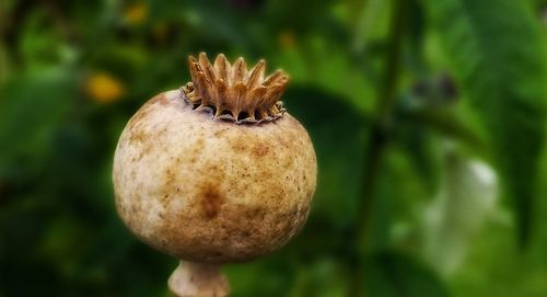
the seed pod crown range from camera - 10 inches
